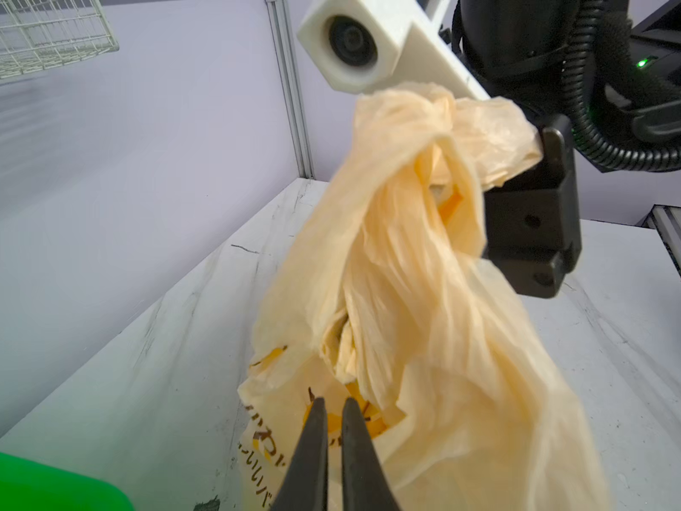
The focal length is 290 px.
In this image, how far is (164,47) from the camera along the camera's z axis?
1.388ft

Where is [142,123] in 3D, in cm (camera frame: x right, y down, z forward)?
(-29.3, -18.2, 41.9)

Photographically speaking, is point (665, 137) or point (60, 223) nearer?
point (665, 137)

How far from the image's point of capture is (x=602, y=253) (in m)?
0.447

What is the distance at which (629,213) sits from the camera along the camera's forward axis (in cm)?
53.8

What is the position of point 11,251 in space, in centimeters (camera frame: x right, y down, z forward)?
(-37.8, -0.5, 32.4)

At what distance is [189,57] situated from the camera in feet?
1.509

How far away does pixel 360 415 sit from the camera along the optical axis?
8.4 cm

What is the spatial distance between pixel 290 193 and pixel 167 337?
398mm

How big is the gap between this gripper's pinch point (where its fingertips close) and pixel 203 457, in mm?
283

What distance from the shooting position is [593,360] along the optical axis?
1.079ft

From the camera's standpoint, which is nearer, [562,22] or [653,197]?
[562,22]

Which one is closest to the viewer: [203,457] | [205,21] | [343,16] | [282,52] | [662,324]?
[343,16]

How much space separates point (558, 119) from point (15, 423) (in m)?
0.598

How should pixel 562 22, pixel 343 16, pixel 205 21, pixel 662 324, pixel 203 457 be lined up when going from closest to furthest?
pixel 343 16, pixel 562 22, pixel 203 457, pixel 662 324, pixel 205 21

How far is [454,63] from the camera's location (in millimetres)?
107

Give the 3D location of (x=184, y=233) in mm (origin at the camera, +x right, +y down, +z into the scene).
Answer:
(-281, -38, 513)

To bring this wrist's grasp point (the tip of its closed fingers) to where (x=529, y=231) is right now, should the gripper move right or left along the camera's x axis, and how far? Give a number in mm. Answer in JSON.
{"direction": "right", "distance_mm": 81}

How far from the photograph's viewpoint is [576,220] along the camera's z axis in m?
0.119

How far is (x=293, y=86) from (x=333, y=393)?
700 millimetres

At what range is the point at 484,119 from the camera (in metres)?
0.101

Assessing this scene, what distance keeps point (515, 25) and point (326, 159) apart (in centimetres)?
64.1

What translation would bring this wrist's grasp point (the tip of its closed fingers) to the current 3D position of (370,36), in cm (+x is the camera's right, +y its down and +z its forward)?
(1.2, -11.9, 0.3)

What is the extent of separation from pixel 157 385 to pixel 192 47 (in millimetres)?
481

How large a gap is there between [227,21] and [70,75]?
10.99 inches

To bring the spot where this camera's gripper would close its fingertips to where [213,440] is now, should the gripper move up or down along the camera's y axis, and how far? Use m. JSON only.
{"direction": "down", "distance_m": 0.135}

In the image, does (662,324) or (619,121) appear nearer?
(619,121)
